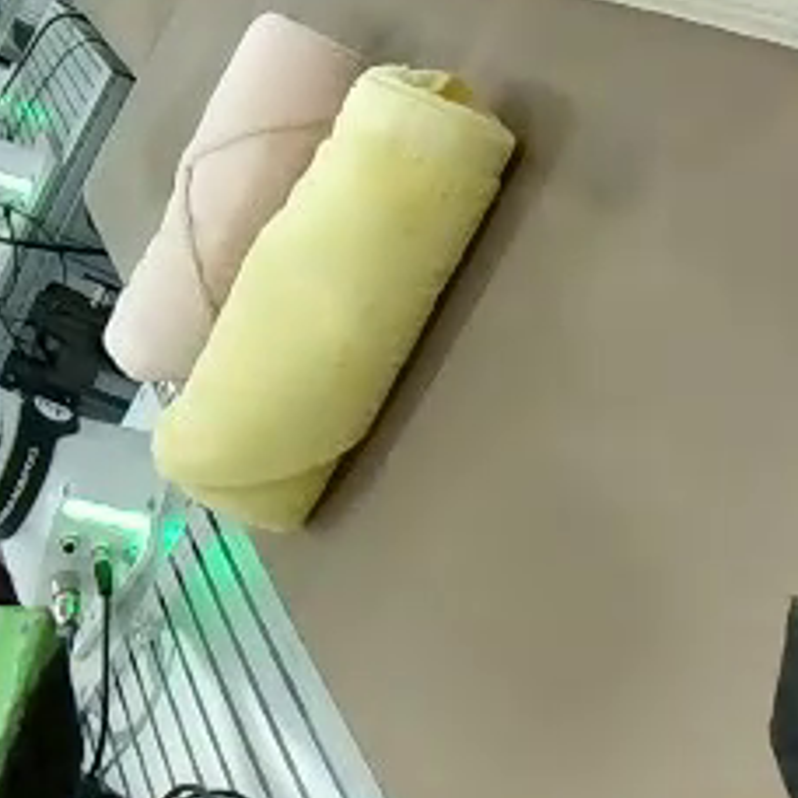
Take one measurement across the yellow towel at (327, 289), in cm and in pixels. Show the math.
Real span ~ 8.4 cm
Opposite edges: (251, 248), (414, 336)
Span in pixels = sqrt((414 - 251)**2 + (336 - 248)**2) = 185 px
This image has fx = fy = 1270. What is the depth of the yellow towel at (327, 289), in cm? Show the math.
Depth = focal length * real span / span in pixels = 1270 * 8.4 / 185 = 57.7 cm
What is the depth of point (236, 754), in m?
0.839
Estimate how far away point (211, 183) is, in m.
0.691
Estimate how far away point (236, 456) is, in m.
0.552
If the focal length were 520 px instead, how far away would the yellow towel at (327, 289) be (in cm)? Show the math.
Depth = focal length * real span / span in pixels = 520 * 8.4 / 185 = 23.6 cm
